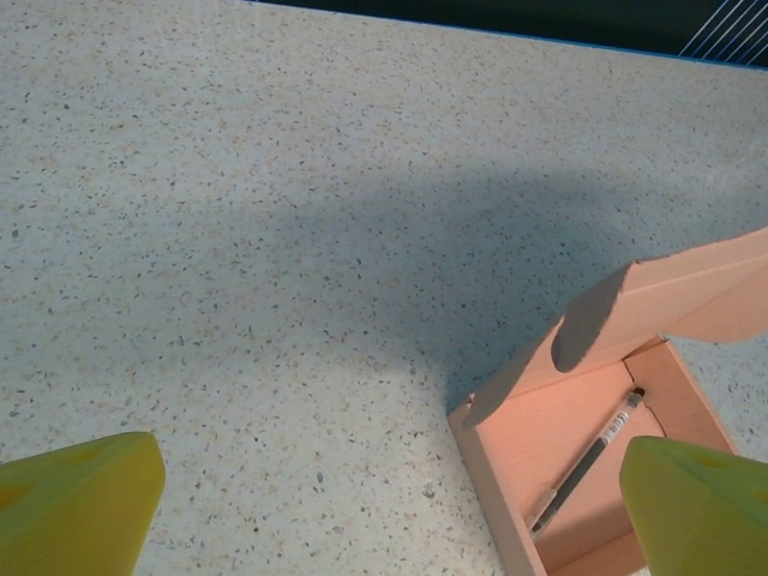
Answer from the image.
[request] If you cut the picture in two and binned the half with the part of the box seen at 521,431, which half, left or right, did you bin?
[reply] right
[request] Would cropping away the left half of this picture keep the pen seen at 558,495 in view?
[reply] yes
[request] Which way should the pen seen at 558,495 slide to reach the farther side edge of the photo, left or right?
[reply] left
